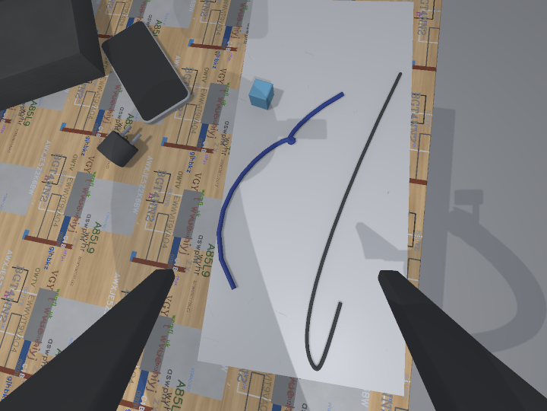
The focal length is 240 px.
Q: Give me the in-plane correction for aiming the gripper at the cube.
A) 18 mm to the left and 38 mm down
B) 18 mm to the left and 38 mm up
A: B)
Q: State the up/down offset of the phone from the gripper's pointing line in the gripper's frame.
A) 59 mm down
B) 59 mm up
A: B)
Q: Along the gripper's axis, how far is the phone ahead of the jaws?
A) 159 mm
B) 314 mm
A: B)
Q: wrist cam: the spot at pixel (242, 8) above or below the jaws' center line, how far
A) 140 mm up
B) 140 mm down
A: A)
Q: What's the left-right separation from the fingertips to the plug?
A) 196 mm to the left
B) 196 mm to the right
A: A)
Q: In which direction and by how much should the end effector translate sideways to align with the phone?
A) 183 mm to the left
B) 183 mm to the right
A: A)
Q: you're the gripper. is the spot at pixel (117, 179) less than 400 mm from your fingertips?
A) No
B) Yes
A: B)
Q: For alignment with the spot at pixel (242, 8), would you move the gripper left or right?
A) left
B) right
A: A)
